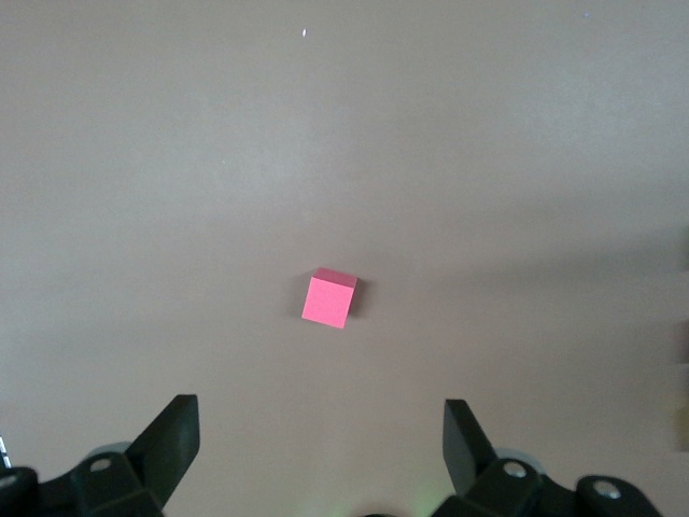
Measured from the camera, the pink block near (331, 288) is 56.1 cm away.
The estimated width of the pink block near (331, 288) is 5.8 cm.
